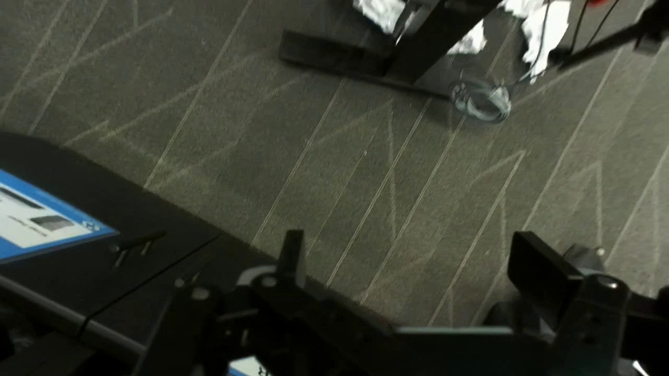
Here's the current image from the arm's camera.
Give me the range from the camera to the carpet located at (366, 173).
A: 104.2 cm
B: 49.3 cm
A
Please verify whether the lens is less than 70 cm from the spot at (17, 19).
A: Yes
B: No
B
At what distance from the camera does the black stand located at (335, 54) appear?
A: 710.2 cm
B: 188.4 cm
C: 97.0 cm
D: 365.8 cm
C
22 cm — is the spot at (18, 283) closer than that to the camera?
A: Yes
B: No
B
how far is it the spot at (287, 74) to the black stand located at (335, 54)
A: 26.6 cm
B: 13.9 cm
B
